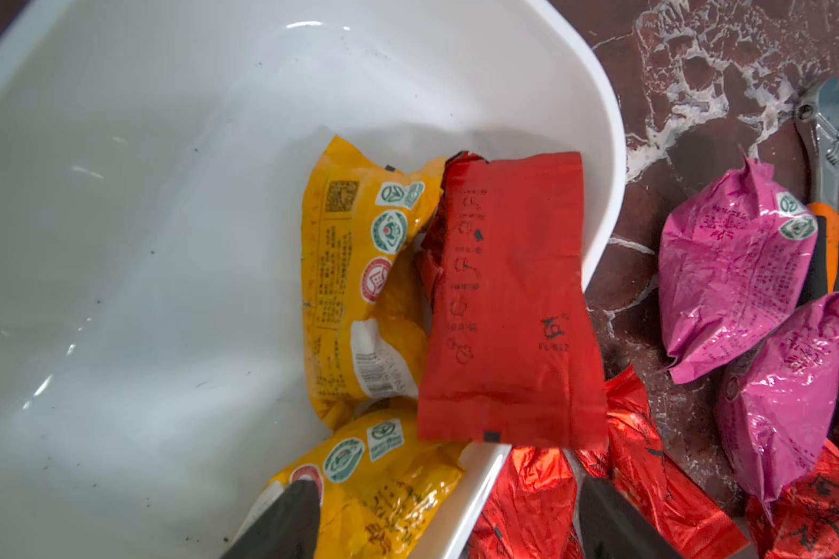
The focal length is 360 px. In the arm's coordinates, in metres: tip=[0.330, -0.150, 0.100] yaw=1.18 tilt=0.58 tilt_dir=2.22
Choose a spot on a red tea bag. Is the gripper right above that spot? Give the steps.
Red tea bag: pixel (815, 508)
Where the gripper would land: (425, 456)
Gap right in the picture ≈ 0.249 m
Gap up in the picture ≈ -0.072 m
Picture right, in the arm's axes = (cos(yaw), sin(yaw)) = (cos(1.18), sin(1.18)) = (0.381, 0.925)
Picture up, in the arm's axes = (-sin(yaw), cos(yaw)) = (-0.925, 0.381)
Move = gap right * picture right + gap up * picture up = 0.249 * (0.381, 0.925) + (-0.072) * (-0.925, 0.381) = (0.161, 0.203) m
New position = tip + move = (0.330, -0.150) + (0.161, 0.203) = (0.491, 0.053) m
Length of the move = sqrt(0.161^2 + 0.203^2) = 0.259 m
Lined up (within 0.02 m)? 0.259 >= 0.02, so no
